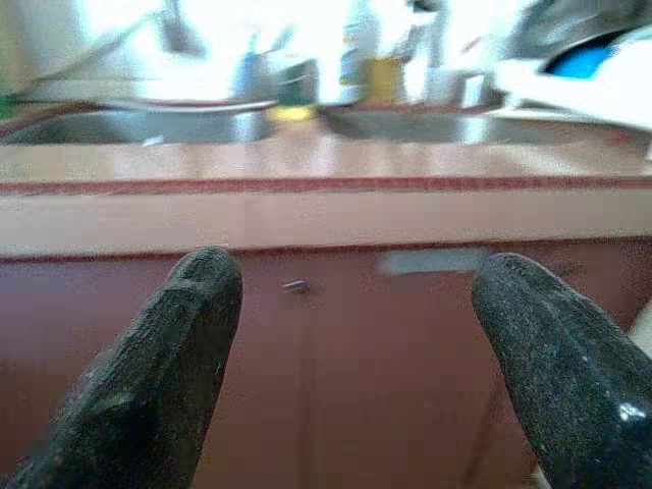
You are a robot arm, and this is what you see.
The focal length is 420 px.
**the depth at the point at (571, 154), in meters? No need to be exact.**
The point at (571, 154) sits about 0.54 meters away.

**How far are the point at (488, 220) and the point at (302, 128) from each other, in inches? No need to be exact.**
Best guess: 13 inches.

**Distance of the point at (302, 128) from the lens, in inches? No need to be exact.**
Roughly 25 inches.

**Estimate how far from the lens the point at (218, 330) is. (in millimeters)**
Roughly 84 millimeters.

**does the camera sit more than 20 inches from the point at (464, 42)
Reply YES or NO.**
YES

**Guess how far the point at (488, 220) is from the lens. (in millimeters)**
Its depth is about 462 millimeters.

